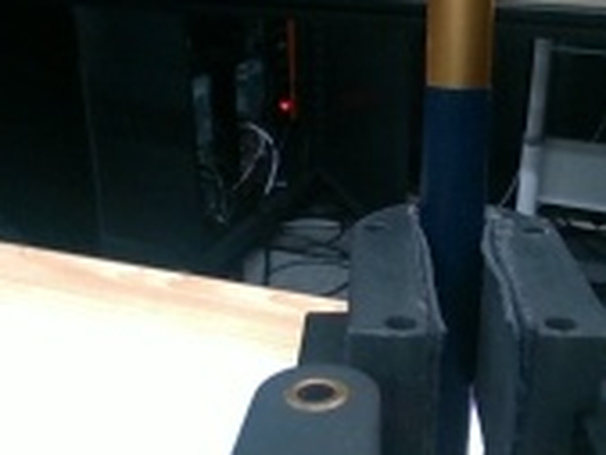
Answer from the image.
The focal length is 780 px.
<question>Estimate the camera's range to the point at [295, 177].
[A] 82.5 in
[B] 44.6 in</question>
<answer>A</answer>
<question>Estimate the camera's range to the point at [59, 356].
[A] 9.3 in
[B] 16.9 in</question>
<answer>B</answer>
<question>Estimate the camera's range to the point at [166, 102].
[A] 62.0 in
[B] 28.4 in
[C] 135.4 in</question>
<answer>A</answer>
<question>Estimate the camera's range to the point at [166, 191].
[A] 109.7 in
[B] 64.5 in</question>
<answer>B</answer>
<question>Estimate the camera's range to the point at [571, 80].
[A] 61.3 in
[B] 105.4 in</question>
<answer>A</answer>
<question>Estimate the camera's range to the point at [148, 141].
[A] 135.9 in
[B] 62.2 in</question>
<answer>B</answer>
